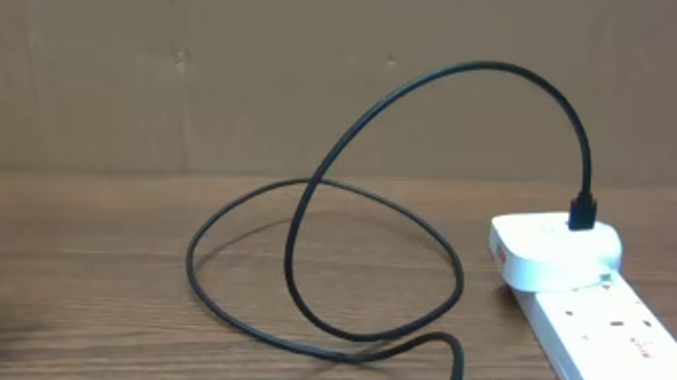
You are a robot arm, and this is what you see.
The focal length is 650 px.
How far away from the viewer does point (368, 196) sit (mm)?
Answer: Roughly 587 mm.
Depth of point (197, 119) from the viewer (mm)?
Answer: I'd estimate 615 mm.
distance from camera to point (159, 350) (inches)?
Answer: Roughly 15.4 in from the viewpoint.
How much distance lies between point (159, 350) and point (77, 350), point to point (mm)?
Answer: About 52 mm, straight-line.
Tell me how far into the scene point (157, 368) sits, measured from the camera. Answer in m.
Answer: 0.375 m from the camera.
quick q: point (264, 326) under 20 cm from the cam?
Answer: No.
